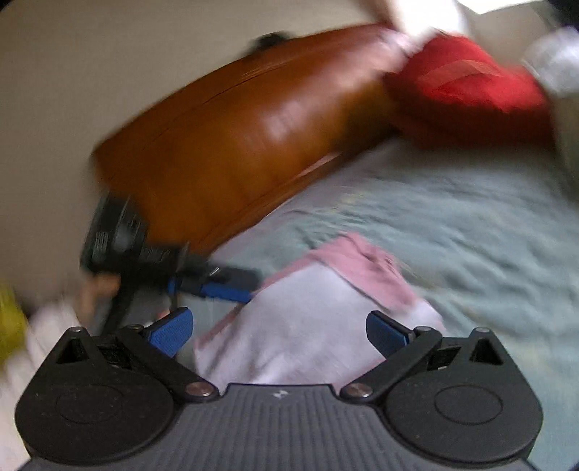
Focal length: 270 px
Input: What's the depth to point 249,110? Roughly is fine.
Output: The depth is 848 mm.
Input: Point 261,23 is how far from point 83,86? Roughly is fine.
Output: About 777 mm.
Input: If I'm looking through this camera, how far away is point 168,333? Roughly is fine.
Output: It's roughly 104 mm from the lens.
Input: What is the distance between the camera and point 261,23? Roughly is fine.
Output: Roughly 834 mm from the viewpoint.
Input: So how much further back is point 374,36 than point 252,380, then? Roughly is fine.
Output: Around 682 mm deeper.
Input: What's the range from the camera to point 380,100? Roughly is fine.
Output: About 950 mm from the camera.
